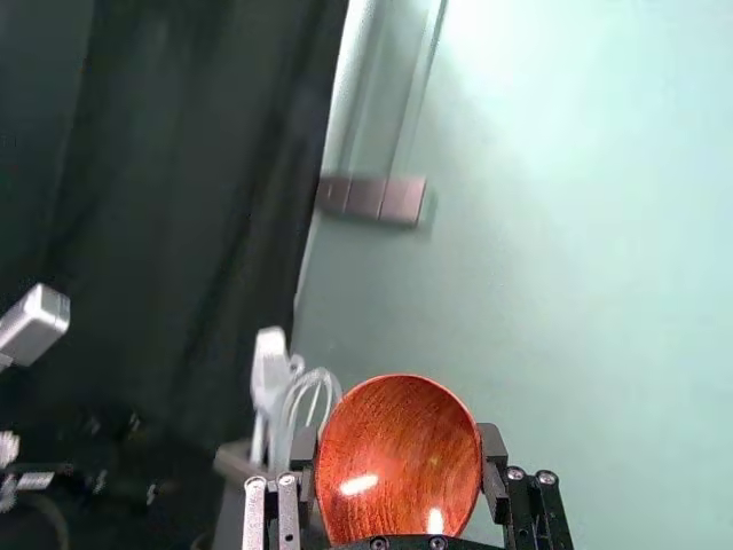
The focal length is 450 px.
Point (457,336) is at a depth of eighty-five centimetres.
Looking through the camera, point (60,213) is about seventy centimetres away.
Of point (283,386) and point (194,158), the more remote from the camera is point (194,158).
The scene depth at point (653,375) is sixty-nine centimetres.
